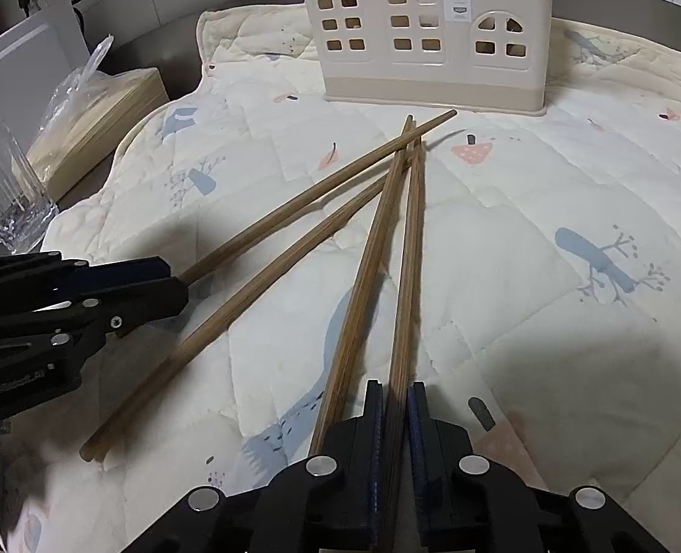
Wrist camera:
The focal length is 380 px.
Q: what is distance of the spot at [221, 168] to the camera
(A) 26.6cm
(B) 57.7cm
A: A
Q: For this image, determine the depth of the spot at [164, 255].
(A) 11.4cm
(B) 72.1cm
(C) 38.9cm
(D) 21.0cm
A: D
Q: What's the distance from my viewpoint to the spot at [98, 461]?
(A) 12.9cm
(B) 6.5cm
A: A
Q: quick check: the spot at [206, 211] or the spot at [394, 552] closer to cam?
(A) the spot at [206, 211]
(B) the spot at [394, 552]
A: B
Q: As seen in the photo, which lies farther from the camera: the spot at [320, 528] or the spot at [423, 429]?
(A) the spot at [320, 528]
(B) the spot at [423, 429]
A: B
